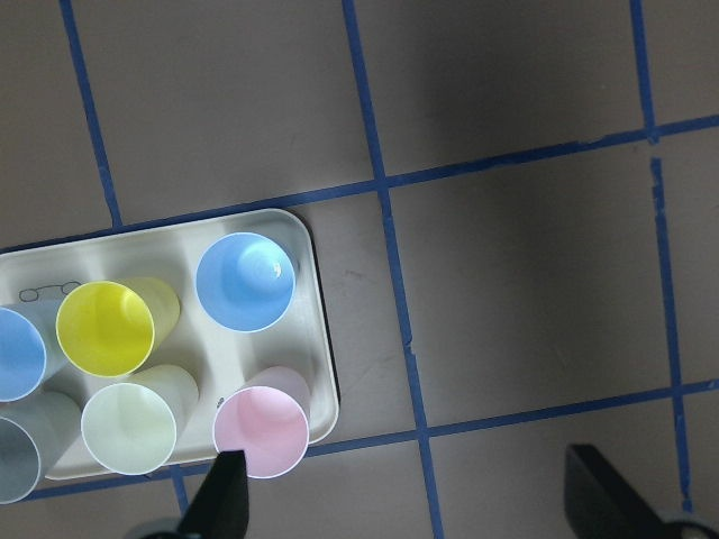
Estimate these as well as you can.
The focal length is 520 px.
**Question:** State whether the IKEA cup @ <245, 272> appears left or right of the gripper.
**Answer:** left

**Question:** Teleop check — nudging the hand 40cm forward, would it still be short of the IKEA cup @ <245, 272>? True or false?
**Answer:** false

